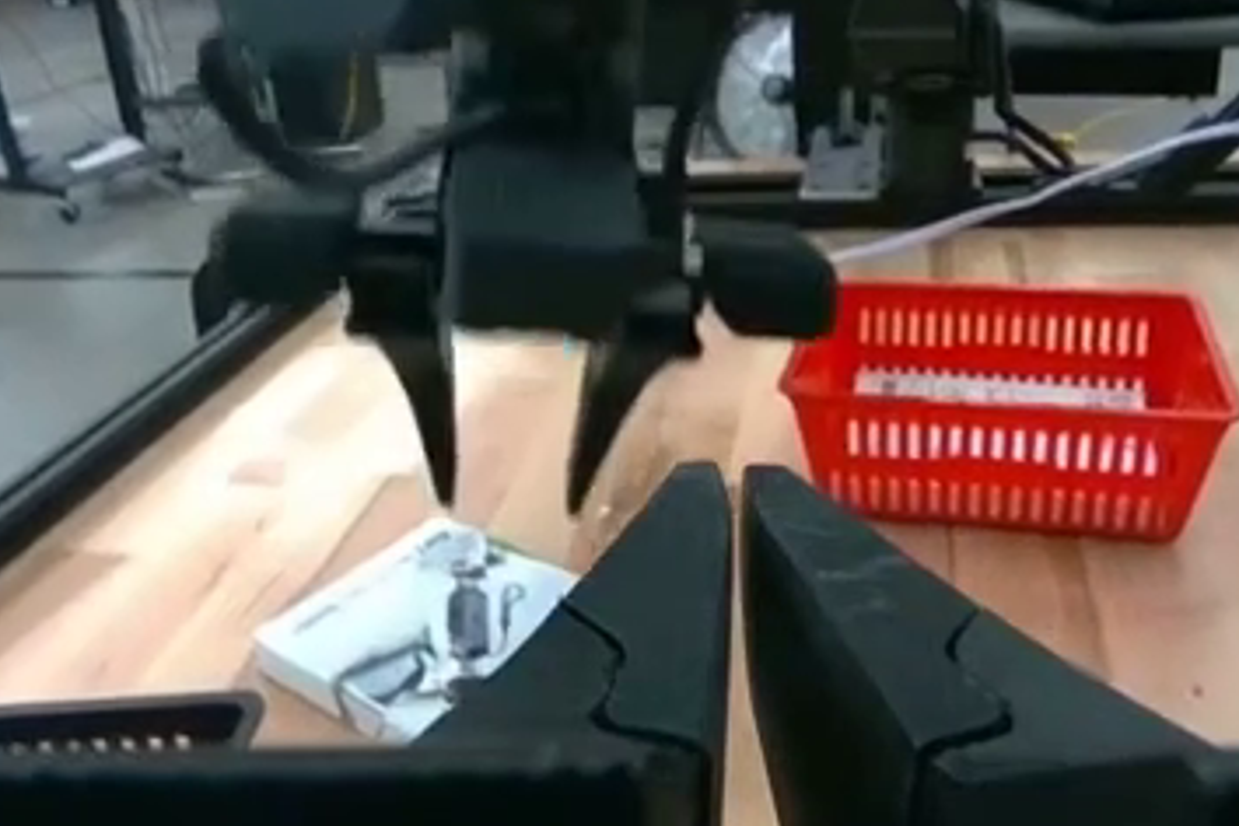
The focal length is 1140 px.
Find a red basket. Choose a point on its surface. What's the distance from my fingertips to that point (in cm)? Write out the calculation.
Where the fingertips would meet: at (734, 512), depth ~ 11.0 cm
Red basket: at (1044, 414), depth ~ 39.9 cm
Forward = object depth - fingertip depth = 39.9 - 11.0 = 28.9 cm
Right of the fingertips ~ 13.6 cm
Down from the fingertips ~ 1.7 cm
Distance = sqrt(forward**2 + right**2 + down**2) = sqrt(28.9**2 + 13.6**2 + 1.7**2) = 32.0 cm
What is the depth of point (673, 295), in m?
0.30
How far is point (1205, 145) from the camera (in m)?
0.71
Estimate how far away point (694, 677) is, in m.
0.07
